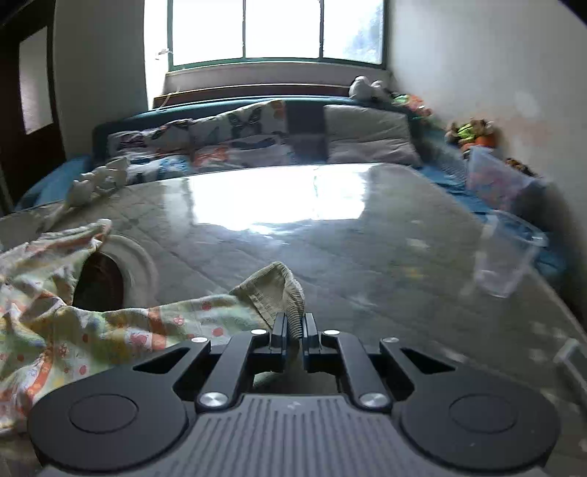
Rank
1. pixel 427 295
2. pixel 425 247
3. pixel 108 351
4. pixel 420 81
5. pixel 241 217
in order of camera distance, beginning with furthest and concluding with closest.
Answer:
pixel 420 81 > pixel 241 217 > pixel 425 247 > pixel 427 295 > pixel 108 351

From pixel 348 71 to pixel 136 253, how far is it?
2514 millimetres

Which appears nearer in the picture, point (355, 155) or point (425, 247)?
point (425, 247)

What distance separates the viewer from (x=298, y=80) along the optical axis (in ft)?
6.631

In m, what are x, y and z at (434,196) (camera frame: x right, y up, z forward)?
(0.237, 0.098, 0.408)

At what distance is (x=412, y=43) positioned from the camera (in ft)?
5.260

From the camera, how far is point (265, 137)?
1510mm

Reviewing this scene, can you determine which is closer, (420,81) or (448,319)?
(448,319)

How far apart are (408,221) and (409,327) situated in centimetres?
17.8

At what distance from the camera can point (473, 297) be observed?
0.223m

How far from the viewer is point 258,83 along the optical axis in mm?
1975

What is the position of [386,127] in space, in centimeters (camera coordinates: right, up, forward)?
(59.7, 81.9, 155.3)

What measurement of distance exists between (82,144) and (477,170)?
8.247 ft

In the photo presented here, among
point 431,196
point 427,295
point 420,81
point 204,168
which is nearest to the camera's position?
point 427,295

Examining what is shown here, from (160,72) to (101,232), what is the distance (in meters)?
2.085

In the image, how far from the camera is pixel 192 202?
1.238 feet

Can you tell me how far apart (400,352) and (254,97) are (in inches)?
75.16

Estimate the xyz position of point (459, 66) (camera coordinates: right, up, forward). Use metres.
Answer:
(1.114, 1.267, 1.244)

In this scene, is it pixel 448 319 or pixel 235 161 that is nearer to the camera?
pixel 448 319

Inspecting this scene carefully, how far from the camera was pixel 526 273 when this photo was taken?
24.6 centimetres

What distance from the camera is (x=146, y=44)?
1.225 metres

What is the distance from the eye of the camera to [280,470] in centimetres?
4.0

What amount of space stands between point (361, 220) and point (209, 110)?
154.8 cm
